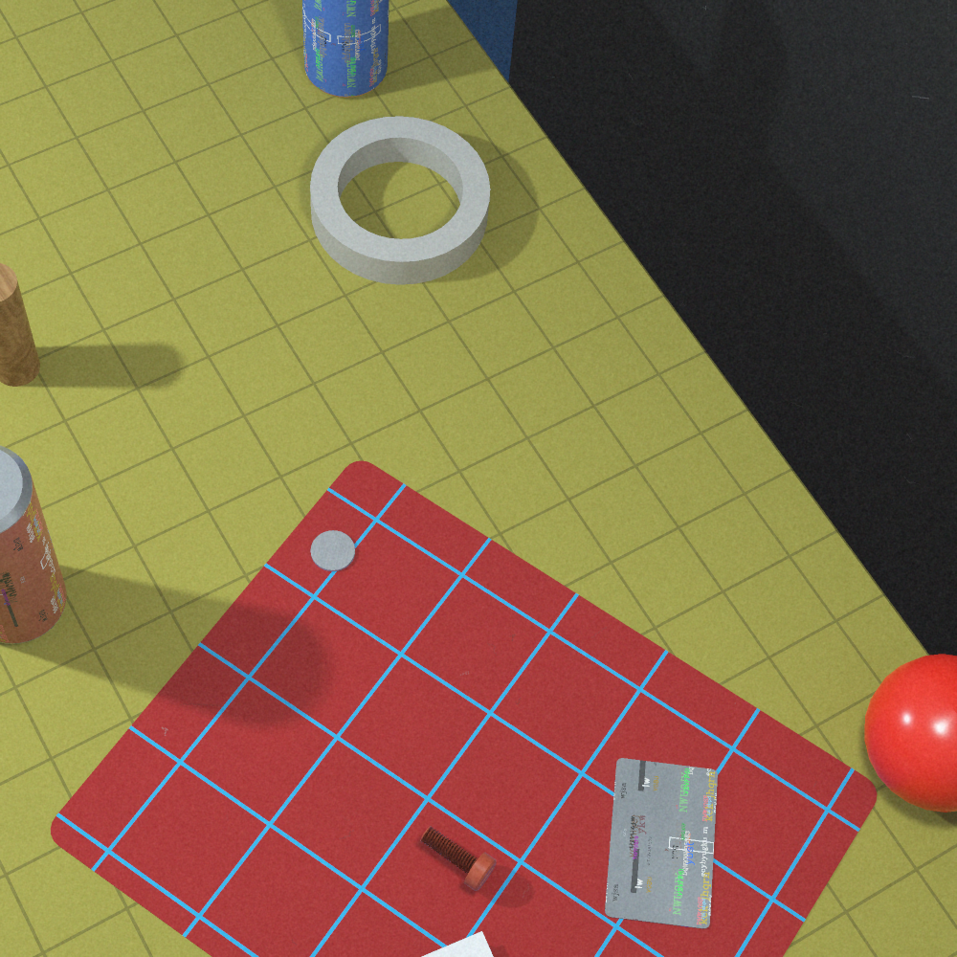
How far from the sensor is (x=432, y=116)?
1.21m

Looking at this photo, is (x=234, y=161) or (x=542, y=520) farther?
(x=234, y=161)

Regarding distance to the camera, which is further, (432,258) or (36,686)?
(432,258)

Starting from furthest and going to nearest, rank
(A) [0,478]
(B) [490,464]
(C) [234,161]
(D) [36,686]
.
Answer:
1. (C) [234,161]
2. (B) [490,464]
3. (D) [36,686]
4. (A) [0,478]

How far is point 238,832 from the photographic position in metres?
0.98

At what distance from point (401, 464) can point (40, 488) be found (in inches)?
8.00

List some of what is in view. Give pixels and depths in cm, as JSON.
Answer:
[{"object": "card", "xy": [661, 843], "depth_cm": 99.4}]

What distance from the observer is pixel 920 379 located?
4.501 feet

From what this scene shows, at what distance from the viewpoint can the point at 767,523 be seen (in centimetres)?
108.9

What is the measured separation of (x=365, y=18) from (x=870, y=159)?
0.37m

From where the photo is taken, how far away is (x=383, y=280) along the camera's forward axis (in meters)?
1.15

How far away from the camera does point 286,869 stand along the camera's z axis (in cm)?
97.7

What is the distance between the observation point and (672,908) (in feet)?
3.21

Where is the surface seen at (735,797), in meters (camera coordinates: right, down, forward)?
(0.136, 0.169, 1.009)

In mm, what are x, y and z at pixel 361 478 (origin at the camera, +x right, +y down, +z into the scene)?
(-67, 0, 1087)

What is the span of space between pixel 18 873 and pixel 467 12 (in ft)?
5.70

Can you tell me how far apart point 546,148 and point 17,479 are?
17.35 inches

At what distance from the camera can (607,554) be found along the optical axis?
107.3 centimetres
